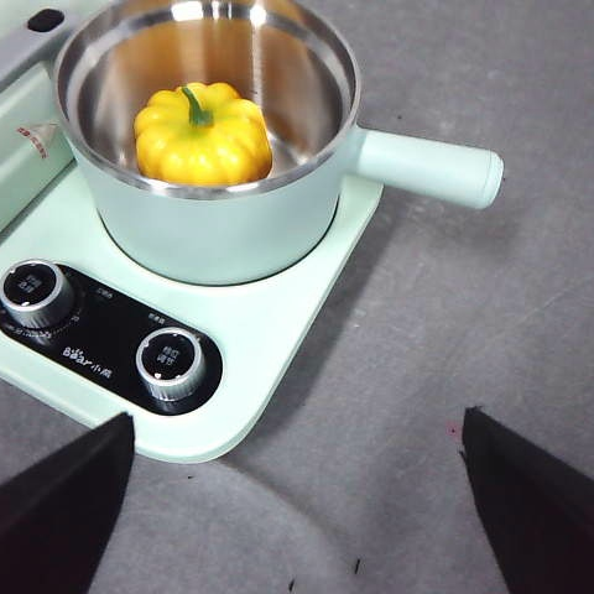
Operator: Please say if the pumpkin is on the left or right of the tool.
Robot: left
Operator: You're trying to reach the small steamer. Move left or right?
Robot: left
Operator: How far off is the pumpkin from whoever took this picture in cm? No need to be exact. Write numbers in words.
Robot: thirty-two centimetres
Operator: I'm the arm. In my wrist camera, how far is the pumpkin above or below where I'm pointing in cm? No need to be exact. Write numbers in words.
Robot: up by four centimetres
Operator: Depth to the small steamer, please. In cm, please. No need to be exact. Write numbers in words.
Robot: twenty-seven centimetres
